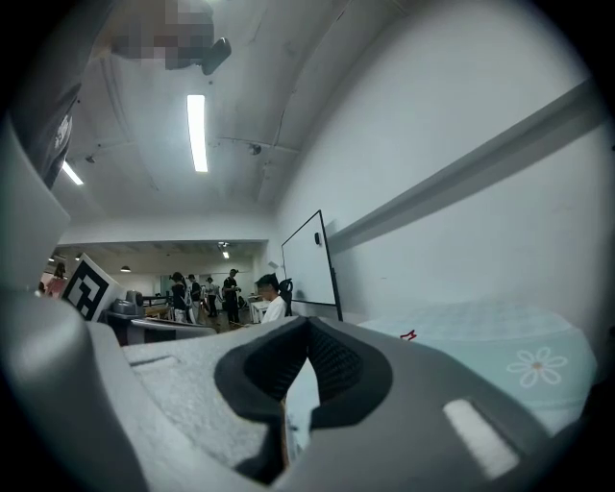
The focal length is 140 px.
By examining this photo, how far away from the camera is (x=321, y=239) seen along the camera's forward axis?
1396 millimetres

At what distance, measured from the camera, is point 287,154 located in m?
2.233

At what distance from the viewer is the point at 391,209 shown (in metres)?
1.049

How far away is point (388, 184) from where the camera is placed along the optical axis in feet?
2.942

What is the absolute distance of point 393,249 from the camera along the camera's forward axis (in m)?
1.050

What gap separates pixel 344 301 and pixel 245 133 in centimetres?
270.8

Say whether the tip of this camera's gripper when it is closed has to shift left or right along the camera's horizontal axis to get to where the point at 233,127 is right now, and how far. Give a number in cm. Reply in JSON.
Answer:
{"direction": "left", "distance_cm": 107.9}

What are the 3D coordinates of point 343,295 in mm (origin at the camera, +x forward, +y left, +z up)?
(1579, -395, -578)

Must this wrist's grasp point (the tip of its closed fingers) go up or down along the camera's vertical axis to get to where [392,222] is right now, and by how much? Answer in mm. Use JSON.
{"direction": "up", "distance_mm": 229}

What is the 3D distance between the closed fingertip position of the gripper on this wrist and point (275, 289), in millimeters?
1616

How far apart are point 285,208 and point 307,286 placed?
1658 mm

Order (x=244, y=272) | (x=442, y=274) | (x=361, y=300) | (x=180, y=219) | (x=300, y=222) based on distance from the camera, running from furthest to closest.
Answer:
(x=244, y=272) > (x=180, y=219) > (x=300, y=222) > (x=361, y=300) > (x=442, y=274)

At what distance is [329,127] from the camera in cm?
145.3

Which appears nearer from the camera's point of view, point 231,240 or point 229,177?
point 229,177

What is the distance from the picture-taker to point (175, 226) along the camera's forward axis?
2457 mm

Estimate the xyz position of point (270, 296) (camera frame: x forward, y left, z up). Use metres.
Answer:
(1.591, 0.440, -0.596)

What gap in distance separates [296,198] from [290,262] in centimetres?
103.7

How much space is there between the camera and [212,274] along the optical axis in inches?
182.74

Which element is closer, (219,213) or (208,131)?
(208,131)

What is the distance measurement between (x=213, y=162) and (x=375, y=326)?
321.8 cm

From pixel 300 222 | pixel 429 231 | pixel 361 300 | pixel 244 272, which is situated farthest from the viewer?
pixel 244 272

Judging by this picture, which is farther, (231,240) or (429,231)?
(231,240)

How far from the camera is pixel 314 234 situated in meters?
1.440

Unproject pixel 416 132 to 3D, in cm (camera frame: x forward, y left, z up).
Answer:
(65.5, -68.3, 71.4)

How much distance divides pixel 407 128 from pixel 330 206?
98.9 cm

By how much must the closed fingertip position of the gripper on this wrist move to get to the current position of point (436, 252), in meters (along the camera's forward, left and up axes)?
(0.654, -0.832, 0.004)

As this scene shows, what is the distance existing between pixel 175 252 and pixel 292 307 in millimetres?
4833
